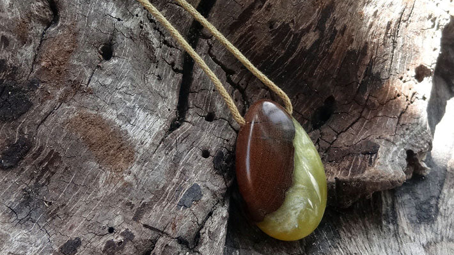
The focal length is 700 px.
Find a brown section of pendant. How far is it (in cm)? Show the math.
Position in the image: (265, 158)
Edges: (259, 222), (269, 100)
Span in pixels = √((269 − 259)² + (222 − 100)²) = 122 px
Actual span ≈ 3.3 cm
Depth = focal length × actual span / span in pixels = 700 × 3.3 / 122 = 18.9 cm
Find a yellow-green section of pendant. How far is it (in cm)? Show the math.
Position in the image: (300, 193)
Edges: (289, 239), (309, 137)
Span in pixels = √((309 − 289)² + (239 − 137)²) = 104 px
Actual span ≈ 2.9 cm
Depth = focal length × actual span / span in pixels = 700 × 2.9 / 104 = 19.5 cm
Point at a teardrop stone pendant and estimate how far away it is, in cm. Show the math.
Position in the image: (279, 172)
Edges: (259, 101), (297, 239)
Span in pixels = √((297 − 259)² + (239 − 101)²) = 143 px
Actual span ≈ 3.9 cm
Depth = focal length × actual span / span in pixels = 700 × 3.9 / 143 = 19.1 cm
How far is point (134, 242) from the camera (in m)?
0.17
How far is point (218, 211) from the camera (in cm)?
18.2
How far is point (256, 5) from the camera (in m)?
0.20
